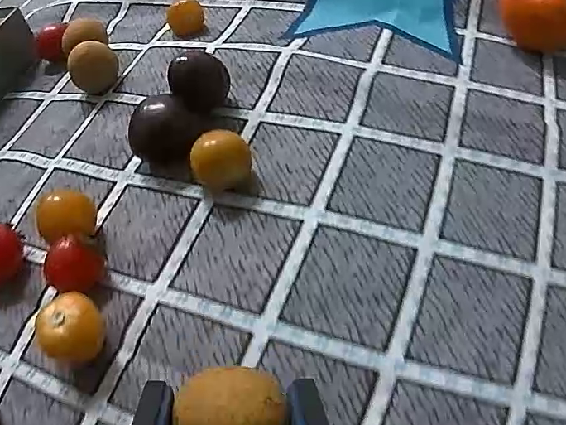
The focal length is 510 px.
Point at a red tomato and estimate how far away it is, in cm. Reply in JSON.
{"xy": [75, 266], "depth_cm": 16.4}
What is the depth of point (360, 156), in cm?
18.0
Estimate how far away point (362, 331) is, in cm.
14.6
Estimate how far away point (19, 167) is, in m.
0.220
